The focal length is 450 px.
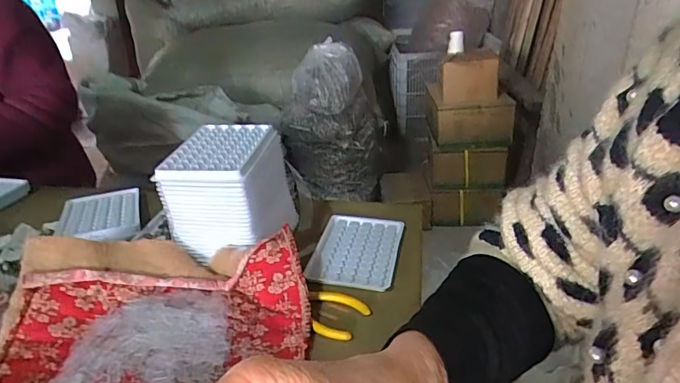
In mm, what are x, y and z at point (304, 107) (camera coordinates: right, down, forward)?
(-141, -329, 1772)

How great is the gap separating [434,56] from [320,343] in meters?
2.594

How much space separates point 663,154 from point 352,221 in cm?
39.5

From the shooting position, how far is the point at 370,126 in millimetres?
1908

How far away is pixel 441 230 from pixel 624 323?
1666 millimetres

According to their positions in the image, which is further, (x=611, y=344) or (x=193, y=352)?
(x=193, y=352)

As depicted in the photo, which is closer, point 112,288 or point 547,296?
point 547,296

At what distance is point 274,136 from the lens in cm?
51.6

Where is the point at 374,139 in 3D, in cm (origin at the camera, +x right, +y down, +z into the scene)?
(14.1, -21.5, 185.8)

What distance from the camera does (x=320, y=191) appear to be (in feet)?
6.091

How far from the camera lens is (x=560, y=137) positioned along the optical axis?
1319 mm

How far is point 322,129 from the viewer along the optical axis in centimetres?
176.9

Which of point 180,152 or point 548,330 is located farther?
point 180,152

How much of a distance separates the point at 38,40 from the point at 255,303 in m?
0.911

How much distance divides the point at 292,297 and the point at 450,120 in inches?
55.84

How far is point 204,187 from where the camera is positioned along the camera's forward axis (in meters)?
0.436

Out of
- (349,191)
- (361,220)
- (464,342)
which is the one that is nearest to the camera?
(464,342)

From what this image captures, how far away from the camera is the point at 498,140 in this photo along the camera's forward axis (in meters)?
1.794

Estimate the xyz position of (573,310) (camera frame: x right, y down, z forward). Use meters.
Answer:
(0.159, 0.081, 0.307)

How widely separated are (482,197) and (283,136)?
87.1 cm

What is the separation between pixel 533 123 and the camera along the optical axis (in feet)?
6.200

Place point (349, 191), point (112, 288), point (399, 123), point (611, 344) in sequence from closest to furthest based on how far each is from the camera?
point (611, 344) → point (112, 288) → point (349, 191) → point (399, 123)

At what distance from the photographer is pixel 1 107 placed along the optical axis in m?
0.954
